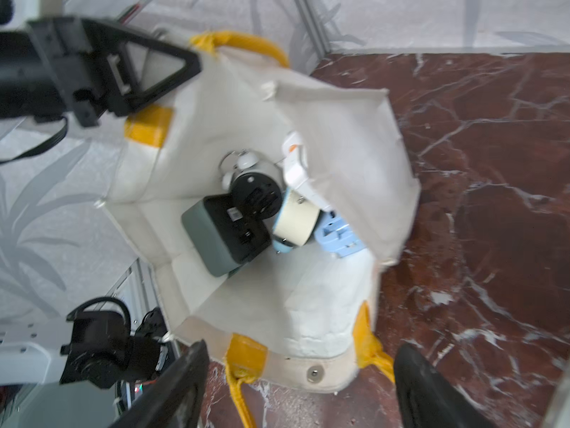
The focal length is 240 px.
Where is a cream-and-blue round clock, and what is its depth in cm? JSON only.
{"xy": [293, 222], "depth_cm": 32.5}
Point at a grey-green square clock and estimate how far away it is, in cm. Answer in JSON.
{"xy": [205, 237], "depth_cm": 29.2}
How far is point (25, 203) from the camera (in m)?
0.481
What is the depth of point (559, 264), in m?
0.235
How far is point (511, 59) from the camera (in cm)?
37.2
